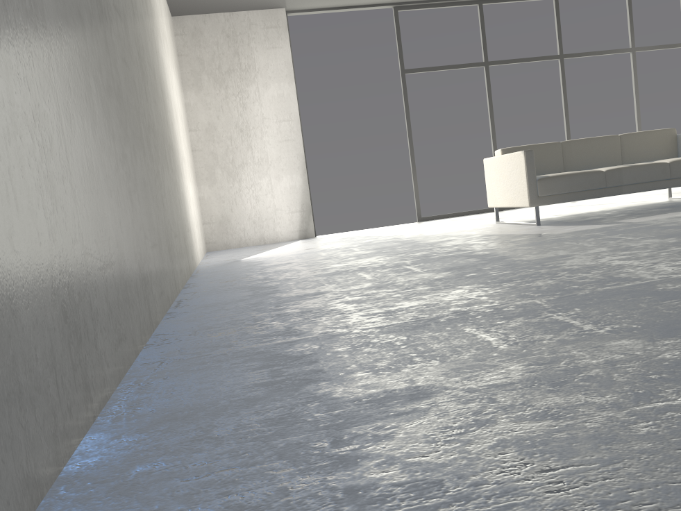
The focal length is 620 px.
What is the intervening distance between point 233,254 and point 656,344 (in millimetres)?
4808

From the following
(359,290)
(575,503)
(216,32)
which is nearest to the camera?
(575,503)

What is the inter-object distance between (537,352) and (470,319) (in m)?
0.43

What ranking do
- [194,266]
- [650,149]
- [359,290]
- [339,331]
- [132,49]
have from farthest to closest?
[650,149] > [194,266] > [132,49] > [359,290] > [339,331]

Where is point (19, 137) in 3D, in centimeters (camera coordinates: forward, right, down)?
(113, -59, -22)

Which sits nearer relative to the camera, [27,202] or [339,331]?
[27,202]

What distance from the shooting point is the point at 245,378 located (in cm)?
154

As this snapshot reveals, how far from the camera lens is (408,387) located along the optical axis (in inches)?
51.8

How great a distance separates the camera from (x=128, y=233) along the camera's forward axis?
2112 mm

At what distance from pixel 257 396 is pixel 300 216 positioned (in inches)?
217

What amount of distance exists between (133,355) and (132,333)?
70 mm

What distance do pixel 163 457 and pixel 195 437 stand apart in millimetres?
87

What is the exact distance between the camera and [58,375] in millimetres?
1159

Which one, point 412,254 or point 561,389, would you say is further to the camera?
point 412,254

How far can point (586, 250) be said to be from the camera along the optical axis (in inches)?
120

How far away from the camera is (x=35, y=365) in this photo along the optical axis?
104 cm

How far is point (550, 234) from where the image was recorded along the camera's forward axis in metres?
4.04

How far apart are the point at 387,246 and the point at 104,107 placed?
2946 millimetres

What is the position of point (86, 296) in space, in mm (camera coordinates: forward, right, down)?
(1441, -593, 95)

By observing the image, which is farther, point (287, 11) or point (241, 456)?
point (287, 11)

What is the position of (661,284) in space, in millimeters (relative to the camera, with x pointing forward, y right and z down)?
(2031, 1064, 95)

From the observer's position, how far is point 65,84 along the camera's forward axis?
1531 millimetres

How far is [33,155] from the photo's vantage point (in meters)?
1.20
